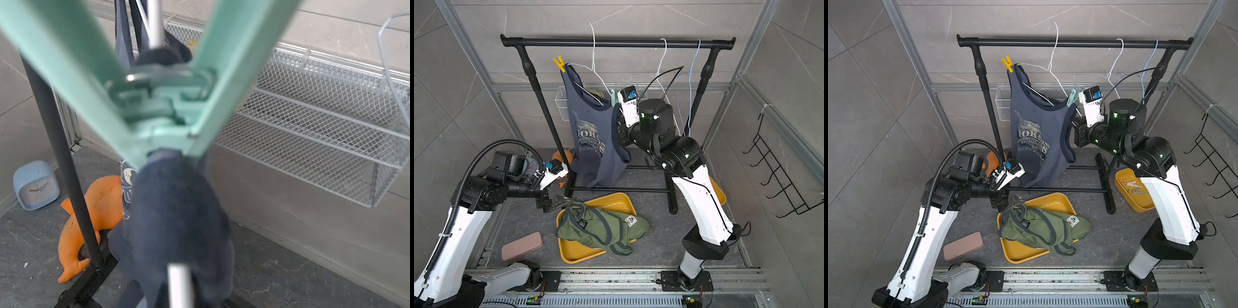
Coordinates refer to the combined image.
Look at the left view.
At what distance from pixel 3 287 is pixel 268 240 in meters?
0.57

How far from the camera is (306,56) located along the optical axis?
456mm

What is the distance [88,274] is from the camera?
0.59 metres

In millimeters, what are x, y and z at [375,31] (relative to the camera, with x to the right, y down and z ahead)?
(232, -158, 409)

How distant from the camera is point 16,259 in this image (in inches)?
25.10

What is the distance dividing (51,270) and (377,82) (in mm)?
684

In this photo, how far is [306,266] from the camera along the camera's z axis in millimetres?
681

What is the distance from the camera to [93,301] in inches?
23.42

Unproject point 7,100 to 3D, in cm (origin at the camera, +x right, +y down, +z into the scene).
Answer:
(-48.7, -12.5, 69.2)

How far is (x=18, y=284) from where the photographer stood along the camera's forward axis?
1.987 feet

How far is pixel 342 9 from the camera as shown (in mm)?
408

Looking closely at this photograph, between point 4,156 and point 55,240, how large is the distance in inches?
10.29

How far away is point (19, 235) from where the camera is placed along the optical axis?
67.5 cm

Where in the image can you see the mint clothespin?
(159, 117)
